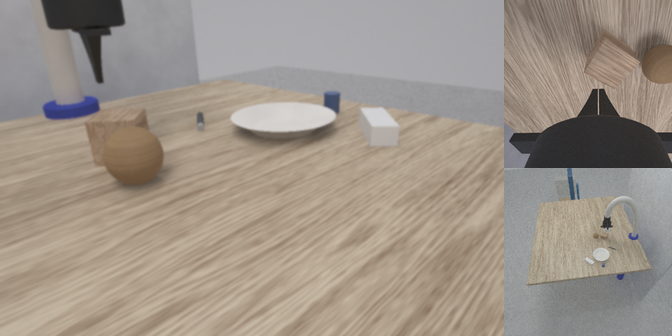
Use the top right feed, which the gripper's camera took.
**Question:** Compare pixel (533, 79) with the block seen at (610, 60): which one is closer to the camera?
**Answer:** the block seen at (610, 60)

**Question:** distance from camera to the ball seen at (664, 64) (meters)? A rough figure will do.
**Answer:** 0.13 meters

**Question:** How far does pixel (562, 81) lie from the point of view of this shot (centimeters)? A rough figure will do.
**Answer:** 23 centimeters

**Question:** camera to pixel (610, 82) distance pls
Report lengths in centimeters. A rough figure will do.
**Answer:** 15 centimeters

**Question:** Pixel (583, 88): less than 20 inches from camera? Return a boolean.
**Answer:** true

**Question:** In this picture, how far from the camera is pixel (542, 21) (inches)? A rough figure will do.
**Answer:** 6 inches

